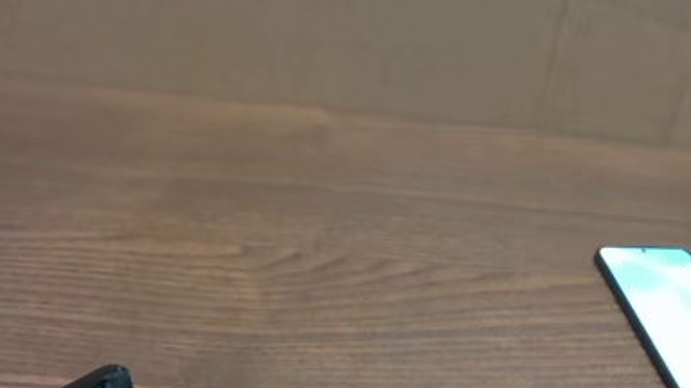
**the spot at pixel 457,137 further from lens than the spot at pixel 155,351**
Yes.

**Compute the depth of the spot at pixel 121,52 in camera coordinates. Measure in meters.**
0.623 meters.

**Depth estimate for the spot at pixel 560,92, please. Measure in meters.**
0.590 meters.

**Please tell me the depth of the spot at pixel 443,378 as seen from the camera. Measure in meters.**
0.314 meters.

**Work out how far the spot at pixel 675,361 is from the camera's viewpoint. Measure in meters.**
0.316 meters.

**distance camera the spot at pixel 233,248
Measure in meters.**
0.408 meters.

**In the actual world, the spot at pixel 675,361 is how far from the spot at pixel 121,52 (meters)?**
0.569 meters.

